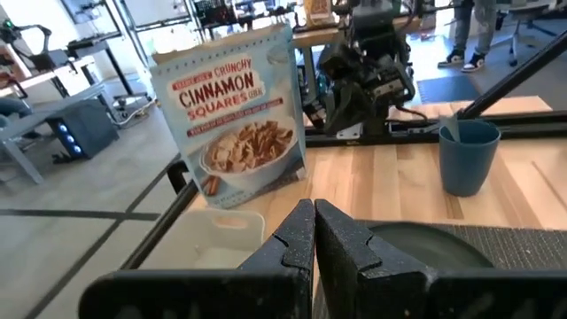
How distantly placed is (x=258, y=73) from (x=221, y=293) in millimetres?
431

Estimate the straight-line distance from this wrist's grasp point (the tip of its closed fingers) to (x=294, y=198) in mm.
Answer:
434

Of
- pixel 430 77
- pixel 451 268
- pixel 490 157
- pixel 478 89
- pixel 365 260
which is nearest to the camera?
pixel 365 260

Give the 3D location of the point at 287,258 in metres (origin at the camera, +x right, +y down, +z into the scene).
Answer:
(0.000, 0.021, 0.062)

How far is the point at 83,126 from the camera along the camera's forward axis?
2.984m

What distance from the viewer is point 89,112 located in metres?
3.056

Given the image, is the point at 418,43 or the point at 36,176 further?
the point at 418,43

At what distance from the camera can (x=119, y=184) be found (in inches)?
96.94

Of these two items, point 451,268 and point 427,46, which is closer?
point 451,268

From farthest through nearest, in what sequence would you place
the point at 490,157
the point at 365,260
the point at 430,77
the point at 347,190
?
the point at 430,77
the point at 347,190
the point at 490,157
the point at 365,260

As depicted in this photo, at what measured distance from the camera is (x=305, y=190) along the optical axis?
0.552m

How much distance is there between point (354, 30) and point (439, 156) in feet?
0.780

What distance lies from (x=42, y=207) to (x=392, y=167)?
9.749 ft

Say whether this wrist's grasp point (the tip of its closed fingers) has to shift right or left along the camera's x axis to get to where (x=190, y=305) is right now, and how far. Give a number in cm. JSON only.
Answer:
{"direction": "left", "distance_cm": 2.2}

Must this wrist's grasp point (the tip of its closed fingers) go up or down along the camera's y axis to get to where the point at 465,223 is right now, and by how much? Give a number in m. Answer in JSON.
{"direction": "down", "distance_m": 0.071}

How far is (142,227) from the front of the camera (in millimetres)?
1922

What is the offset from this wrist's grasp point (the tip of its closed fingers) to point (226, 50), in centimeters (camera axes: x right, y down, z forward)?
(-9.3, -17.5, 28.7)

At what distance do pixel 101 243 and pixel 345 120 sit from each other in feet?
6.713

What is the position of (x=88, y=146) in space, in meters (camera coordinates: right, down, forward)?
(-2.107, -0.166, 3.020)

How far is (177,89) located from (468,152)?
41.6 centimetres

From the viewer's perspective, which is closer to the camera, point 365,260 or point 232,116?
point 365,260

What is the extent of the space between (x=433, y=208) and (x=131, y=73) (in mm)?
5232

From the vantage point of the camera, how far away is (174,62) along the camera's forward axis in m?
0.373

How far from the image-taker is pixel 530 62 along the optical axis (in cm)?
48.3

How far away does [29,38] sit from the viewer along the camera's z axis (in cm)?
315.3

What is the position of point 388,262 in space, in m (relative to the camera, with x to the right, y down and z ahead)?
(0.022, 0.021, 0.060)

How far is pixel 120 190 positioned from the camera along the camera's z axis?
238.4 centimetres
